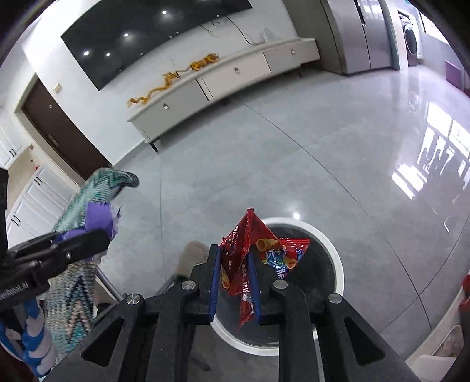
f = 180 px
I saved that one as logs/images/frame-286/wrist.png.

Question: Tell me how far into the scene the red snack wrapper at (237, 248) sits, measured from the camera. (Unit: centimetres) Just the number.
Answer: 12

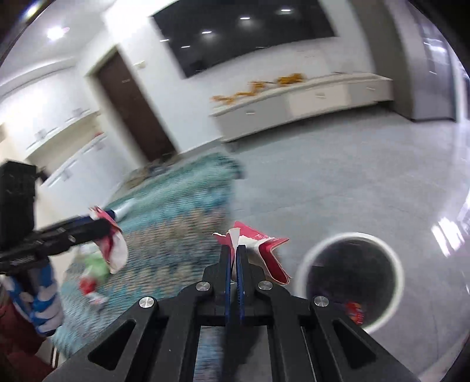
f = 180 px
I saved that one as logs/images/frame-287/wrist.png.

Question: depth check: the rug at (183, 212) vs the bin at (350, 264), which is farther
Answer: bin

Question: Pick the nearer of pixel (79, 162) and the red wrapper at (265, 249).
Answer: red wrapper at (265, 249)

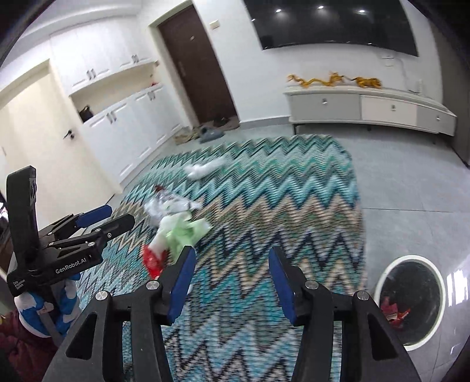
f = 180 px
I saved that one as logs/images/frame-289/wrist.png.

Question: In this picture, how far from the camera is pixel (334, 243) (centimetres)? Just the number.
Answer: 20

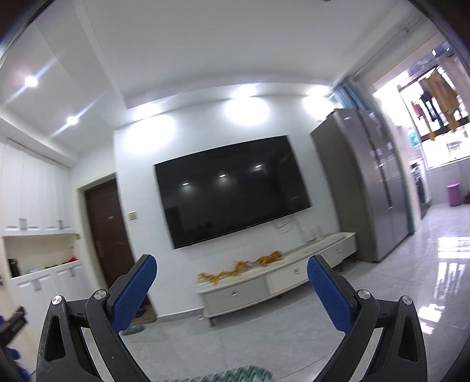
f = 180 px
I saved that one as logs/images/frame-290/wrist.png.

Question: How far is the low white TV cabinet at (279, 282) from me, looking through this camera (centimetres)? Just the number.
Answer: 157

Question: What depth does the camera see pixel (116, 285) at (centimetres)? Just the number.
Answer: 8

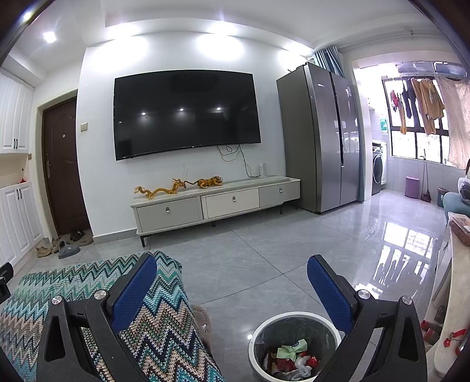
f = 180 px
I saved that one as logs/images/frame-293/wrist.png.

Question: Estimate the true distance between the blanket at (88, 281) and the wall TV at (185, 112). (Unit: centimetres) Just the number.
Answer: 168

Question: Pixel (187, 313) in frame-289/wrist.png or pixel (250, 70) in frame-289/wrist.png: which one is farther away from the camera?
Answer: pixel (250, 70) in frame-289/wrist.png

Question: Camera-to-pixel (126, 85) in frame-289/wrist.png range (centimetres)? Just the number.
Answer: 174

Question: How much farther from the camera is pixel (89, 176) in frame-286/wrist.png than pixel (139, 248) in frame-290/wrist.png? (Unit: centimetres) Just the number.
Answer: 48

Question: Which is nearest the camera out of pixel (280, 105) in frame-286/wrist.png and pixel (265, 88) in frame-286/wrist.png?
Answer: pixel (280, 105) in frame-286/wrist.png

